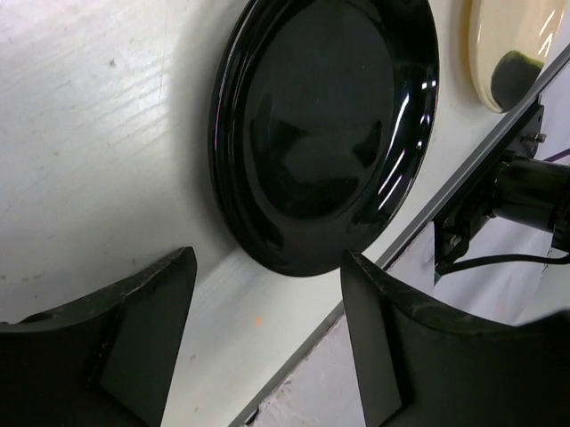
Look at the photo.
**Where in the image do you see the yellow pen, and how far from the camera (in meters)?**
There isn't a yellow pen in this view.

**Which of the two, the point at (296, 406) or the glossy black plate at (325, 133), is further from the camera?**
the point at (296, 406)

**Where in the image do you see the countertop, and how far from the camera (in meters)?**
(89, 133), 0.111 m

**Compute the depth of the point at (211, 221) in camera coordinates.**
around 0.153 m

**Where along the depth axis is the point at (92, 134), counting from the camera?**
around 0.112 m

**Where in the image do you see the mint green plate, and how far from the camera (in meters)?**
I can't spot any mint green plate.

**What's the depth to the cream plate?**
around 0.282 m

